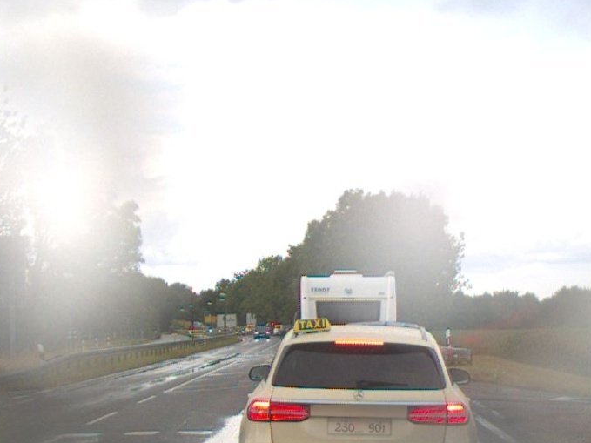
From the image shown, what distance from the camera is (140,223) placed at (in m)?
70.1

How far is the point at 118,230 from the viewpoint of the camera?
2746 inches

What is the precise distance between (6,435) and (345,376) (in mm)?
11568

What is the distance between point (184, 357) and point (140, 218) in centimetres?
834

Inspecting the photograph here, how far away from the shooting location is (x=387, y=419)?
32.5ft

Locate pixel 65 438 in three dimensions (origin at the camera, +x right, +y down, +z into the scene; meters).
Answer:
(-3.15, 2.83, 19.25)

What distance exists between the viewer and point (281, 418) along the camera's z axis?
1002cm

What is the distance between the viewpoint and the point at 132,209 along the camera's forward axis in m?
70.3

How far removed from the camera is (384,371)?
32.8 ft

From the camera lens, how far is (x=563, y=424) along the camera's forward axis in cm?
2212

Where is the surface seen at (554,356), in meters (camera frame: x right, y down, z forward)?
(12.20, 6.06, 65.50)

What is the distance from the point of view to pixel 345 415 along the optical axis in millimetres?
9981

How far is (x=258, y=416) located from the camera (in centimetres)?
1004

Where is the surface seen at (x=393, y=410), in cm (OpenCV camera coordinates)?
(70, 129, 997)
